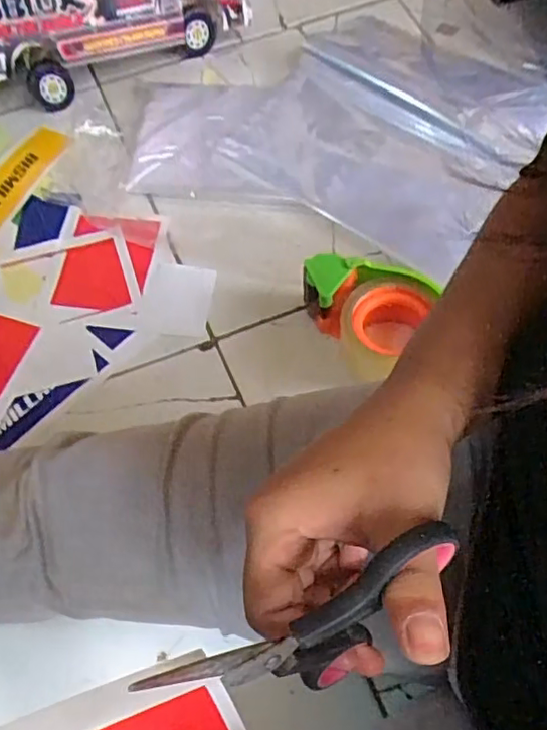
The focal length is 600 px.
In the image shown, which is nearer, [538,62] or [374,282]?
[374,282]

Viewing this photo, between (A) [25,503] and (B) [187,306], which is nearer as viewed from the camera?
(A) [25,503]

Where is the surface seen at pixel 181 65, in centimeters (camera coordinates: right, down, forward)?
(-10.7, -33.6, 81.5)

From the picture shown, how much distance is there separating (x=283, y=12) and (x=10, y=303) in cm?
53.1

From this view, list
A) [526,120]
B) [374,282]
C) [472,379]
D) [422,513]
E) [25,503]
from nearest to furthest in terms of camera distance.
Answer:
[422,513] → [472,379] → [25,503] → [374,282] → [526,120]

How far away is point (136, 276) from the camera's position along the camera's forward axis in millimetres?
649

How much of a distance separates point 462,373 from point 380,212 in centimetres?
47.8

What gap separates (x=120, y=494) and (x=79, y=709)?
24.2 cm

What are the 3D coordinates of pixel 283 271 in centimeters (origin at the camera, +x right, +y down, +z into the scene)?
(1.1, -8.6, 65.9)

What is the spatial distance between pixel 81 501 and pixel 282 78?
2.077ft

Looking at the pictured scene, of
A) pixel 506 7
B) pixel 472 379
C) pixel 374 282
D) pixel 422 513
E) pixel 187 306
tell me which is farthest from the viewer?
pixel 506 7

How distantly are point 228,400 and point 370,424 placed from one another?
362mm

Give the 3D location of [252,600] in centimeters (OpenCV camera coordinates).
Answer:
(-0.8, 8.7, 20.5)

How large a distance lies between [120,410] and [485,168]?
1.521 ft

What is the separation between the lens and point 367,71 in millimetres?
772

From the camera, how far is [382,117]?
2.464ft

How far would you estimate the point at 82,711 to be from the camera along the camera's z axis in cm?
13.4

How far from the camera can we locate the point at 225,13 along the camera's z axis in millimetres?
801

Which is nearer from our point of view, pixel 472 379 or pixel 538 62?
pixel 472 379

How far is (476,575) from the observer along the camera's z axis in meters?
0.32

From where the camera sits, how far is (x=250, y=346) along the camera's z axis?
0.61 meters

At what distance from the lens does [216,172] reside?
0.71 m

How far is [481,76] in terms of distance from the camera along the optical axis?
2.471 ft
